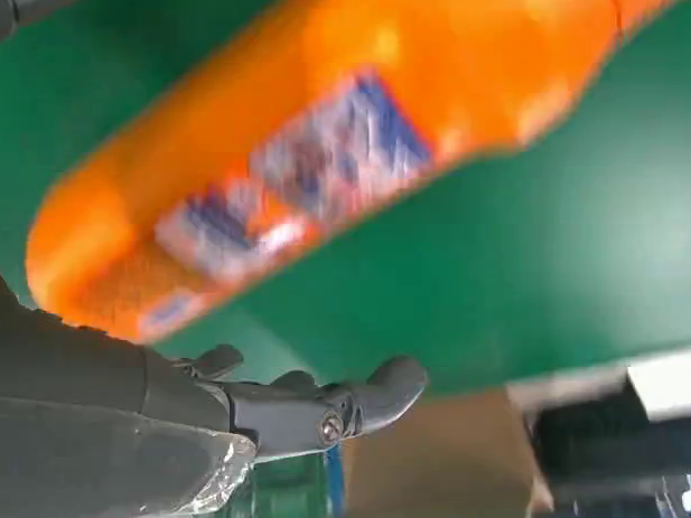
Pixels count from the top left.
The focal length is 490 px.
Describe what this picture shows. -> A blurry orange bottle with a colourful label appears against a green surface, with a dark grey robotic hand at the lower left and a brown area and other items near the bottom.
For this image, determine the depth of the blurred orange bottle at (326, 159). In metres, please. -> 0.175 m.
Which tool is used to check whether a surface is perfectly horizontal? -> A spirit level is used to check that.
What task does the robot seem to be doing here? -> It seems to be reaching for or handling a bottle with its robotic hand.
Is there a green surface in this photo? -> Yes, a green surface fills much of the background.
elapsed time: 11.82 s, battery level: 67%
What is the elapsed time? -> The elapsed time is 11.82 s.
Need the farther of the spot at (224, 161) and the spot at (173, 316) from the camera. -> The spot at (173, 316).
